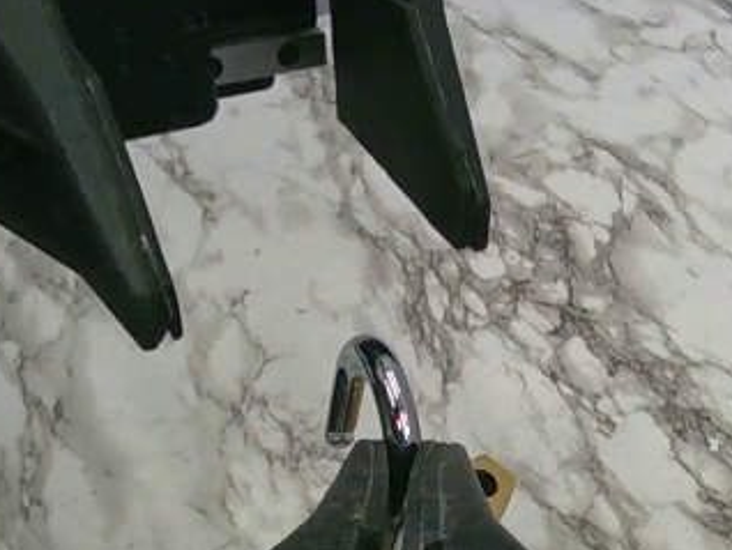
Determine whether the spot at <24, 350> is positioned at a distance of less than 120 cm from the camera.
Yep

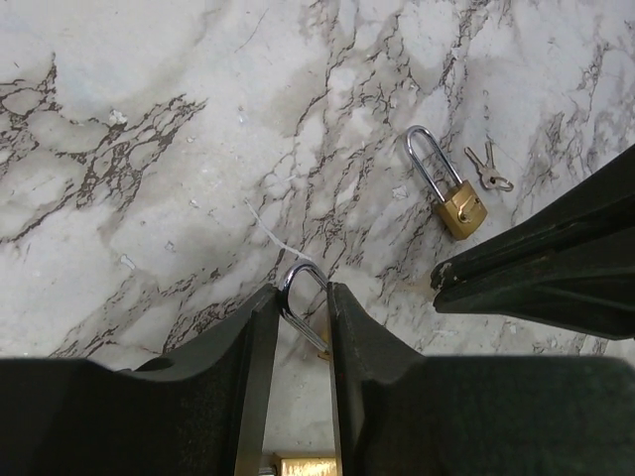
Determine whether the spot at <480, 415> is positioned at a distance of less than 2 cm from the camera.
Nope

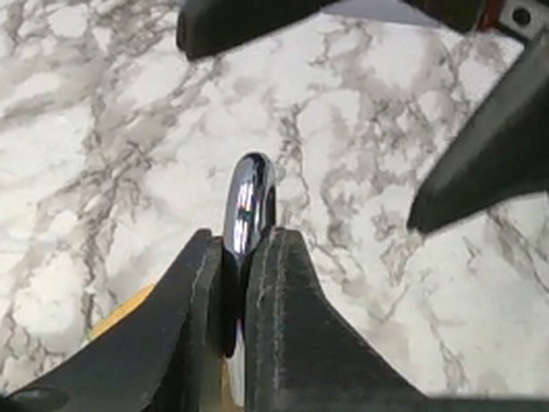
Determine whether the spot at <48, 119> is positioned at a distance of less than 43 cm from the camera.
Nope

